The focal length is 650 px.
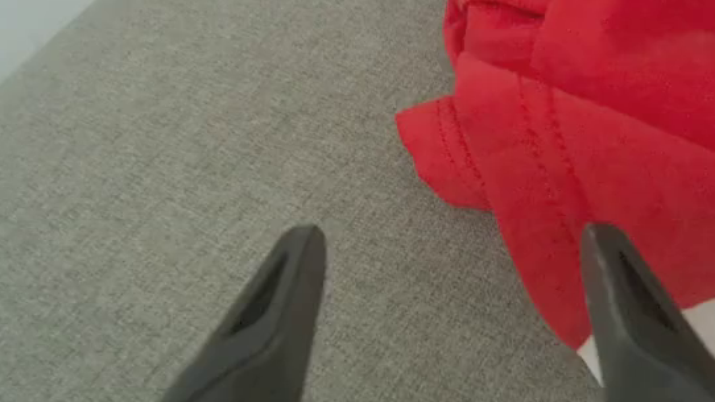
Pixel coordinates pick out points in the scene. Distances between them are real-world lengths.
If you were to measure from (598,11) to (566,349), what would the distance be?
0.08 meters

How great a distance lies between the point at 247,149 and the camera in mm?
229

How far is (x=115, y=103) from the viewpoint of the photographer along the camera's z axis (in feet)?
0.90

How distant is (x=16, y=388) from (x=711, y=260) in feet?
0.63

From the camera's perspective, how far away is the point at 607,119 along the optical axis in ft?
0.41

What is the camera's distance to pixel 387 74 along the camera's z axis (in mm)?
225

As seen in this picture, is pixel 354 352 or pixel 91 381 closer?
pixel 354 352

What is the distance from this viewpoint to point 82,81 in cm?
29.6

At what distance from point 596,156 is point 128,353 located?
14.3cm

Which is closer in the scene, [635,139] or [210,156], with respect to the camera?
[635,139]

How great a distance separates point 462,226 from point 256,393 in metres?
0.11

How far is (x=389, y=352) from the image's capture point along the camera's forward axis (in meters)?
0.17

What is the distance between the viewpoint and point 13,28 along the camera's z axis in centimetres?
43.3

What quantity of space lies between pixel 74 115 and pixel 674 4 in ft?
0.77

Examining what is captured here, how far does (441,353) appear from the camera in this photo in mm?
166

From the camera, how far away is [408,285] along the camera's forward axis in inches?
7.04

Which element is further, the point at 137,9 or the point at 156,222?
the point at 137,9

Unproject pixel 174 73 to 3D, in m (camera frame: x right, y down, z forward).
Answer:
(-0.071, -0.051, 0.271)

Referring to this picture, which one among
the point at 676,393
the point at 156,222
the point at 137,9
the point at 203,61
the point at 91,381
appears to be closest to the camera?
the point at 676,393

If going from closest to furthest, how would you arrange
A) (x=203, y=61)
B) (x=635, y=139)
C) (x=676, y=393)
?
(x=676, y=393), (x=635, y=139), (x=203, y=61)

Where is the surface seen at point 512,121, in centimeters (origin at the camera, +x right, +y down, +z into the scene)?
(3.3, -1.7, 13.7)

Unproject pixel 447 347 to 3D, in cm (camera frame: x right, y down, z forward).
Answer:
(2.3, 3.7, 16.6)

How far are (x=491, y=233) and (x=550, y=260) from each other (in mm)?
43
